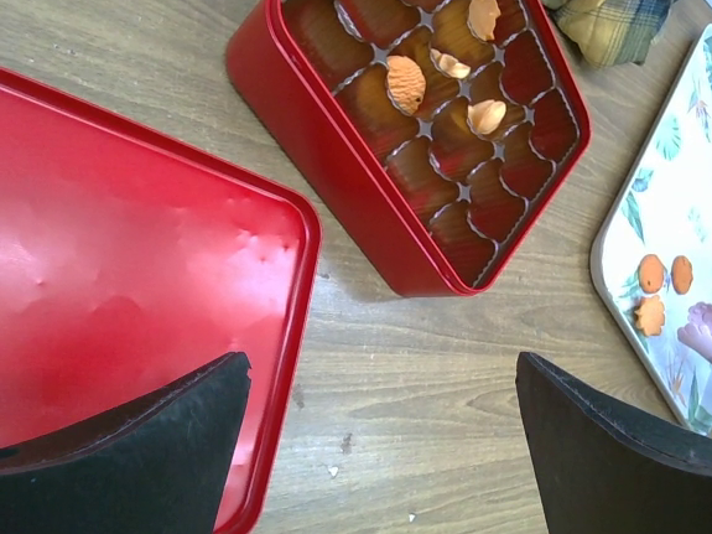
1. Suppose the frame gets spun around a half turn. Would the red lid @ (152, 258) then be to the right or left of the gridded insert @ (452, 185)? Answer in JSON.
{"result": "right"}
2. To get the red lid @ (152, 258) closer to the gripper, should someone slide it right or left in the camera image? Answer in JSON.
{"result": "right"}
